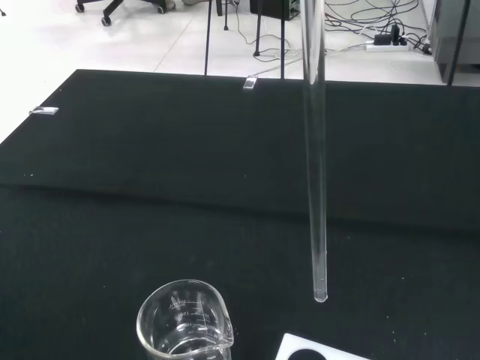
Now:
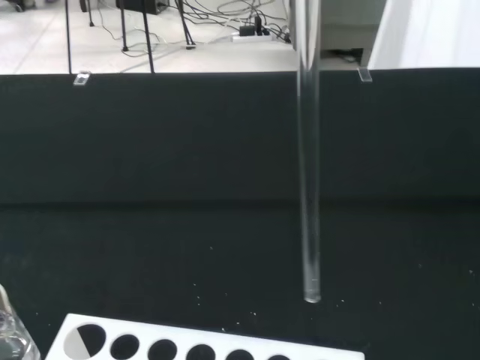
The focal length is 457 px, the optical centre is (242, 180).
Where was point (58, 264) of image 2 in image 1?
[240, 269]
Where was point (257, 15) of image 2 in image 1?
[395, 24]
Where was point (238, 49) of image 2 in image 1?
[371, 58]
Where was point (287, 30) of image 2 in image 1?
[427, 41]
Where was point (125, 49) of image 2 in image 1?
[257, 53]
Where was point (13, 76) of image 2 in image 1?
[185, 76]
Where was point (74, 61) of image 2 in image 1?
[210, 63]
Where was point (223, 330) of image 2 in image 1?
out of view
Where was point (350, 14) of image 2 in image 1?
out of view
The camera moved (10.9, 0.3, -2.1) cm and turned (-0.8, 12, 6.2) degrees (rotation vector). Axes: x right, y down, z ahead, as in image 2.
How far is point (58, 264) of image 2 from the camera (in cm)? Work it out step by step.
Same point in image 1: (240, 269)
Lens distortion: small
Without the rotation = (240, 269) rotated by (0.8, -12, -6.2) degrees = (153, 269)
Disparity in x = 153 - 58 = 95 px
Pixels from centre = 153 - 242 = -89 px
Depth = (focal length * move right - pixels from centre * move ahead) / disparity = (457 * 10.9 - (-89) * (-2.1)) / 95 = (4981.3 - 186.9) / 95 = 4794.4 / 95 = 50.5 cm
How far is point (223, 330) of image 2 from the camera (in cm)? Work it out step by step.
Same point in image 1: out of view, so can't triangulate
Depth by eye: about 45.3 cm
